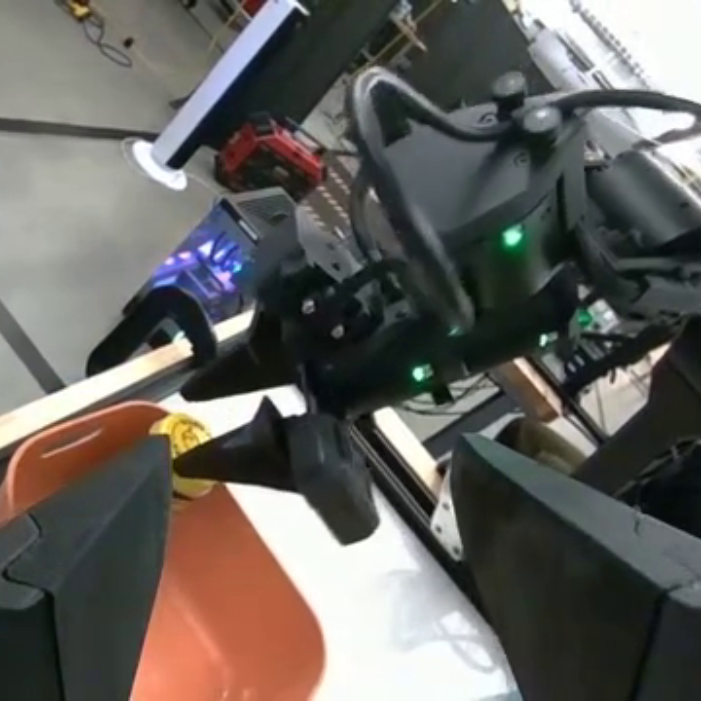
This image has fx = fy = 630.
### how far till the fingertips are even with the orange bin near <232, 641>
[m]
0.230 meters

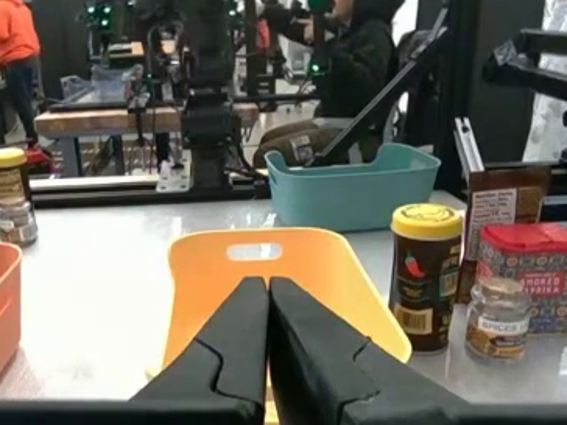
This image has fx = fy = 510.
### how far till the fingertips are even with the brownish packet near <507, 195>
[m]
0.305 meters

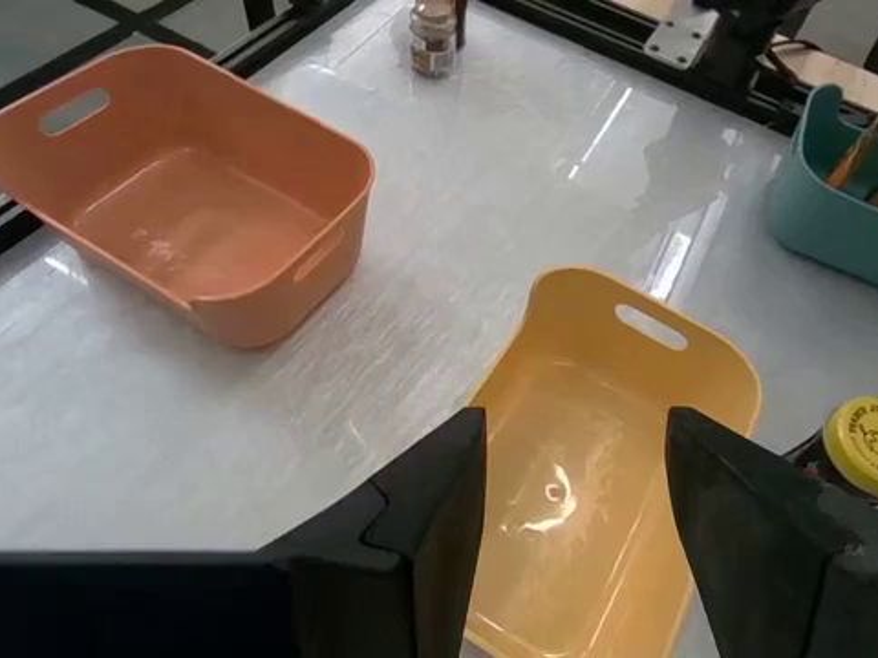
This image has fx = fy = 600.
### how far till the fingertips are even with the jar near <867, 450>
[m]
0.151 meters

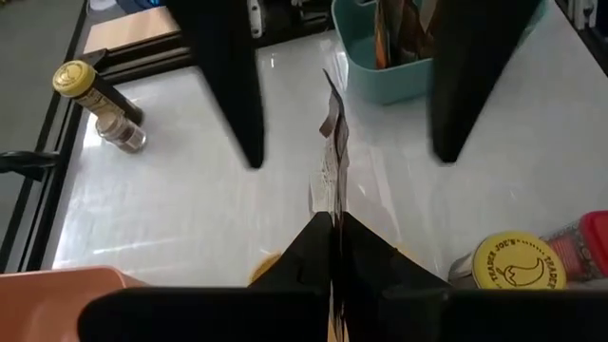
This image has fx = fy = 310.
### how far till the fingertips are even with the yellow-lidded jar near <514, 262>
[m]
0.068 meters

